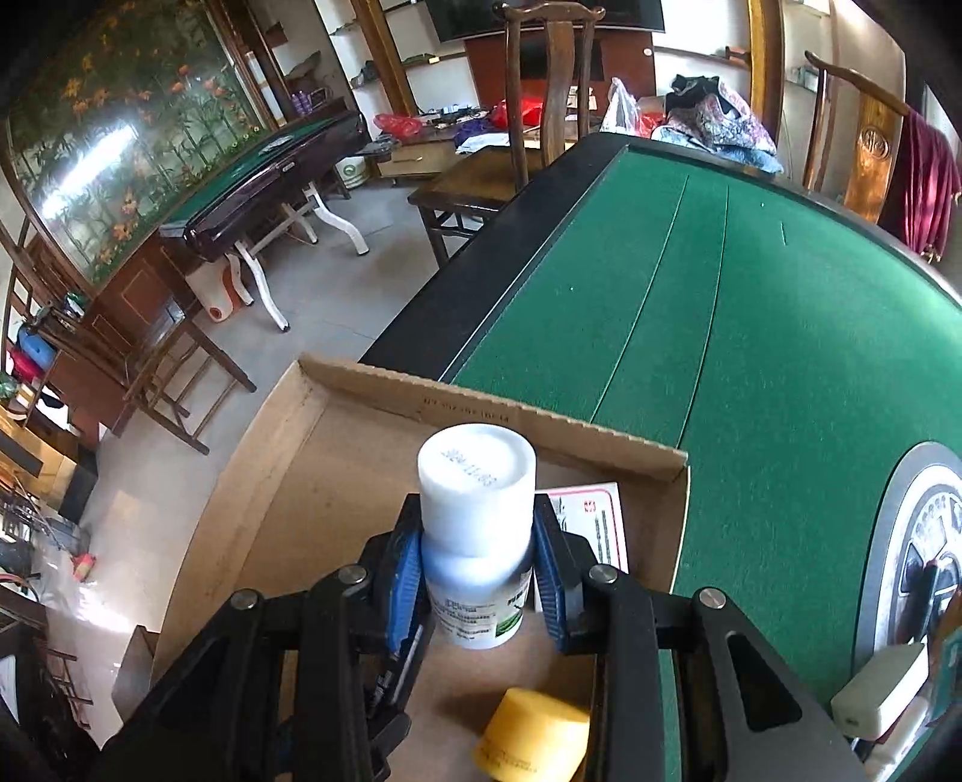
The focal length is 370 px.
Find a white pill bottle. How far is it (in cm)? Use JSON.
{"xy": [478, 536], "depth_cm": 8.7}
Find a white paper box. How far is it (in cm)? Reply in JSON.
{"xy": [593, 527], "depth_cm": 12.1}
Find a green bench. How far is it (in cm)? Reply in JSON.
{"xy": [752, 337], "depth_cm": 18.9}
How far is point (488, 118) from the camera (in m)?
1.662
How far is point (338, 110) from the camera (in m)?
2.066
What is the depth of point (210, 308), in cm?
175.7
